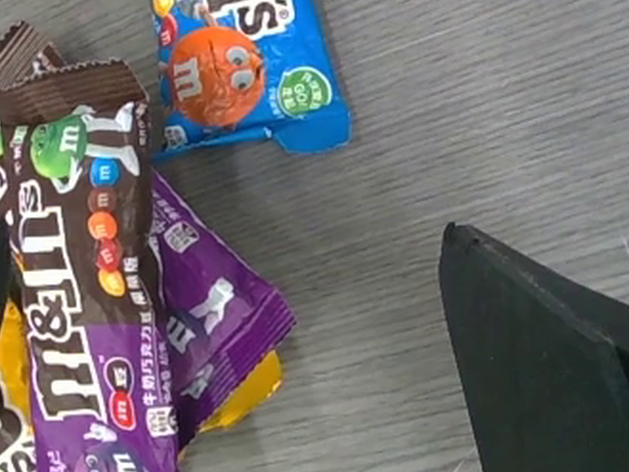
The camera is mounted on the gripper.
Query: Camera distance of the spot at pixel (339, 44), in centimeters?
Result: 23.8 centimeters
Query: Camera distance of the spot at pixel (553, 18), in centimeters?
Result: 22.3 centimeters
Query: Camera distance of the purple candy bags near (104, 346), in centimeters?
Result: 20.5 centimeters
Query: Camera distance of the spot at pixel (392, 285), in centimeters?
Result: 23.6 centimeters
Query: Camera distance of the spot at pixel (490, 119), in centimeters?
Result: 22.8 centimeters
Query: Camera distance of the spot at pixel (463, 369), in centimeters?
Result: 14.1 centimeters
